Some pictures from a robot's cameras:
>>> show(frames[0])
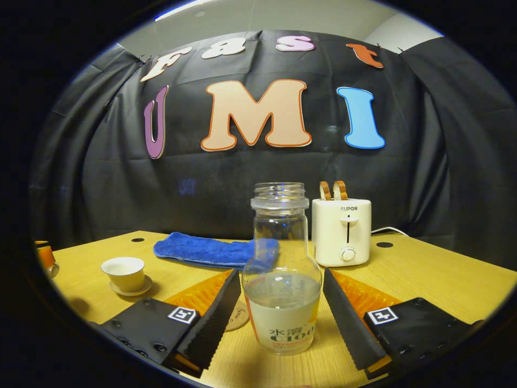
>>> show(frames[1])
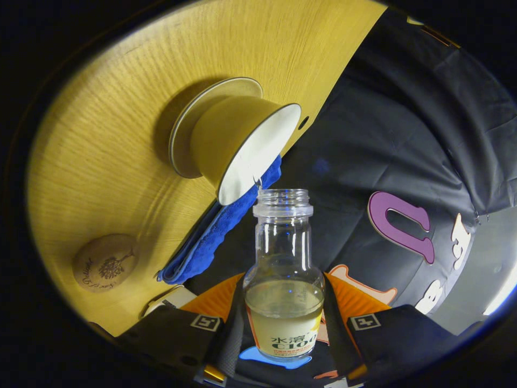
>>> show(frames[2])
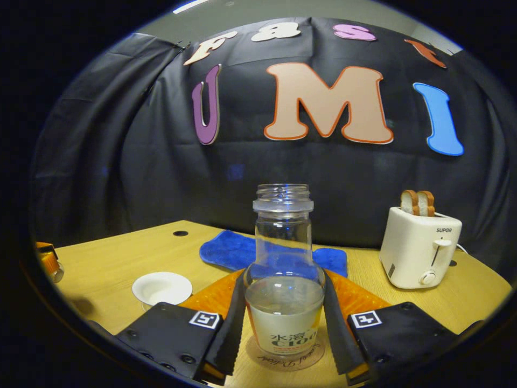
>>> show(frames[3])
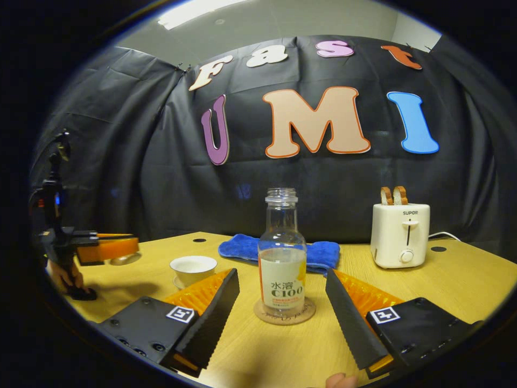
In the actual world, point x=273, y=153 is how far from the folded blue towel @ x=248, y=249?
Approx. 38.1 cm.
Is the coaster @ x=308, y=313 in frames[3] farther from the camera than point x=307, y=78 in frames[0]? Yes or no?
No.
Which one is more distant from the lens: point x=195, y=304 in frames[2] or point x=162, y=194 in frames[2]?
Point x=162, y=194 in frames[2].
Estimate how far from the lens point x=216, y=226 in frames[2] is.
Approx. 63.9 cm.
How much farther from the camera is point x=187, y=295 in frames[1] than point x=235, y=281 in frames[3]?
20.5 cm.
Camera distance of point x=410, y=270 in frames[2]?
Approx. 18.8 cm.
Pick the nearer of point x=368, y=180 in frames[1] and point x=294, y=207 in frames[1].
Point x=294, y=207 in frames[1].
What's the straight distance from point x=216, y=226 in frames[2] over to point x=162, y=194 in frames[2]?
Approx. 26.6 cm.
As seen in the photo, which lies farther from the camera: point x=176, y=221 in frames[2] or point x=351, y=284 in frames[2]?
Point x=176, y=221 in frames[2].
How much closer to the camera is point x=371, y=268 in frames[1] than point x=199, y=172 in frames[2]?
20.1 cm.
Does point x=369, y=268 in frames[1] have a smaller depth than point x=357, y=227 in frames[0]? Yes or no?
No.
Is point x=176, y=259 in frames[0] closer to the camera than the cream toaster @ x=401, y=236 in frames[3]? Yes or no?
No.
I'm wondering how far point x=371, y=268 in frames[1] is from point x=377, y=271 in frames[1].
Approx. 3.1 cm.
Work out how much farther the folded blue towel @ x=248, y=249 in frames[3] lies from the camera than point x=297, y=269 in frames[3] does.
Approx. 25.6 cm.
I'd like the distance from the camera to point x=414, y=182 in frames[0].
Approx. 44.8 cm.
